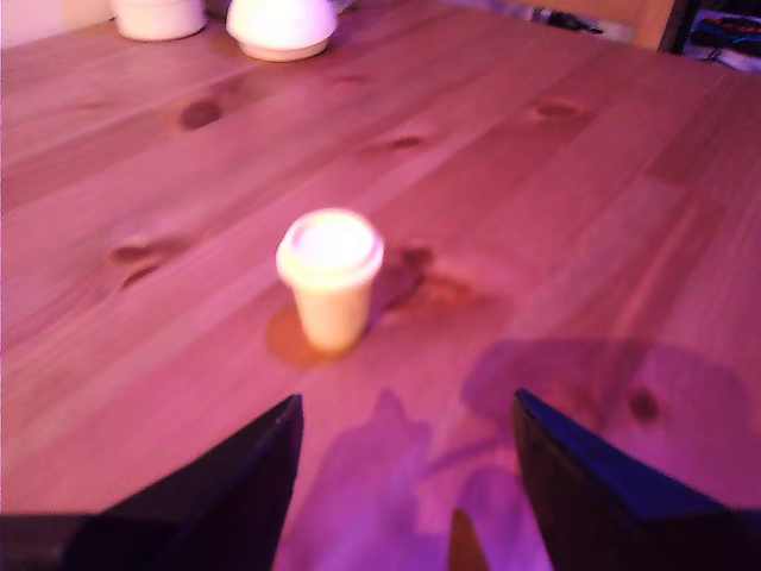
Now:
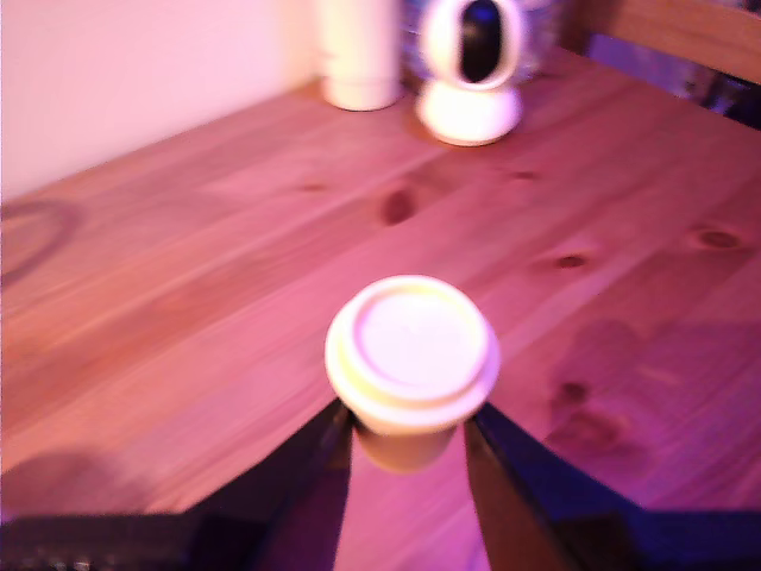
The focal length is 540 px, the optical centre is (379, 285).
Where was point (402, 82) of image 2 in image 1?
[207, 12]
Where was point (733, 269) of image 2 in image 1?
[574, 132]
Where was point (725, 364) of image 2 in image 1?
[582, 208]
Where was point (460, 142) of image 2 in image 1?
[276, 53]
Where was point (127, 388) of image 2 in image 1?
out of view
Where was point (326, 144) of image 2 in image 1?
[113, 69]
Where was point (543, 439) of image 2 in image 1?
[387, 306]
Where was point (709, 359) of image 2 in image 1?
[564, 207]
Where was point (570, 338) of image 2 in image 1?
[410, 207]
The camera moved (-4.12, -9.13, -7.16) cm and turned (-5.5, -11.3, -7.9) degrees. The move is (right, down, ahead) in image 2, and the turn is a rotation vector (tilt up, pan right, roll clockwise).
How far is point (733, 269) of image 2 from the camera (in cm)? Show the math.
Same point in image 1: (574, 132)
Lens distortion: small
With the camera's turn undone = (574, 132) rotated by (5.5, 11.3, 7.9) degrees = (741, 95)
Parallax in y = 95 - 269 = -174 px
Pixels from centre = 95 - 285 = -190 px
Depth = (focal length * move down - pixels from centre * move ahead) / parallax = (540 * (-9.13) - (-190) * (-7.16)) / (-174) = (-4930.2 - 1360.4) / (-174) = -6290.6 / (-174) = 36.2 cm
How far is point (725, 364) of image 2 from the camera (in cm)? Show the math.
Same point in image 1: (582, 208)
Lens distortion: small
With the camera's turn undone = (582, 208) rotated by (5.5, 11.3, 7.9) degrees = (734, 184)
Parallax in y = 184 - 364 = -180 px
Pixels from centre = 184 - 285 = -101 px
Depth = (focal length * move down - pixels from centre * move ahead) / parallax = (540 * (-9.13) - (-101) * (-7.16)) / (-180) = (-4930.2 - 723.16) / (-180) = -5653.36 / (-180) = 31.4 cm
